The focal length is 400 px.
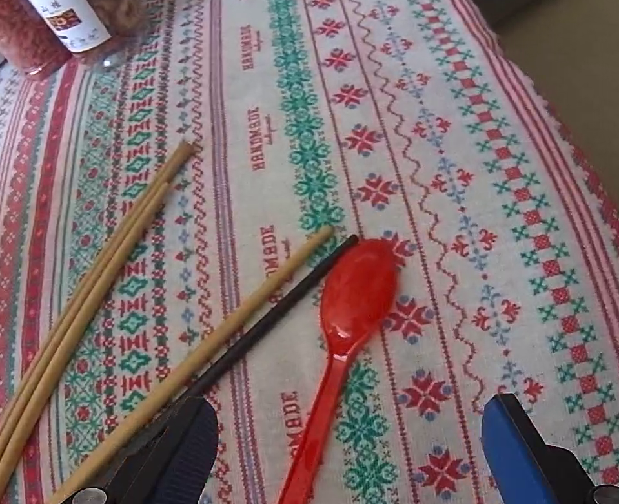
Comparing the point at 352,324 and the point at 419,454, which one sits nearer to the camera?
the point at 419,454

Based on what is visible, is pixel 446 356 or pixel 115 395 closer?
pixel 446 356

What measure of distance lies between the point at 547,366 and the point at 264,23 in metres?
0.25

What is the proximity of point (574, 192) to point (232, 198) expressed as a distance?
0.15m

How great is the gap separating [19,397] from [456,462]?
20.6 cm

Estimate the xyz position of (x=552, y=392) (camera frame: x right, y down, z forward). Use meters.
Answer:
(0.085, 0.049, 0.145)

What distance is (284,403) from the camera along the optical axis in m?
0.17

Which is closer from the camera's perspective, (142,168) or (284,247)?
(284,247)

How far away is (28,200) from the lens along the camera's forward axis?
25.9 cm

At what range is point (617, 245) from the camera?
16.1 centimetres

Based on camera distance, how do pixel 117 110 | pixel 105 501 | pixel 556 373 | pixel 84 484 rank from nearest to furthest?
1. pixel 105 501
2. pixel 556 373
3. pixel 84 484
4. pixel 117 110

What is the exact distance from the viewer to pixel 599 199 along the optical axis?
0.563ft

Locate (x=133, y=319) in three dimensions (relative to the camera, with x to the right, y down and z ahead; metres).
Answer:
(-0.081, 0.030, 0.204)

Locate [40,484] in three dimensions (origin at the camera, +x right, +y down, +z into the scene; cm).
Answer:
(-13.2, 10.9, 18.1)

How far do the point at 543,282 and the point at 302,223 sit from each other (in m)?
0.10

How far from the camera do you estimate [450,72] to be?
21.7 centimetres

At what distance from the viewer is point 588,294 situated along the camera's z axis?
15.5cm

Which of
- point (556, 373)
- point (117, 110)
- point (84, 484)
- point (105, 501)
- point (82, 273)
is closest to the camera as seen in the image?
point (105, 501)

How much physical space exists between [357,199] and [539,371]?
102 mm

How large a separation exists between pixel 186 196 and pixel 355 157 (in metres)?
0.08

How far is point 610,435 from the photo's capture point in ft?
0.43

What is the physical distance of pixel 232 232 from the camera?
0.688 feet

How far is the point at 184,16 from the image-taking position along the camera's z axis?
29.3 cm
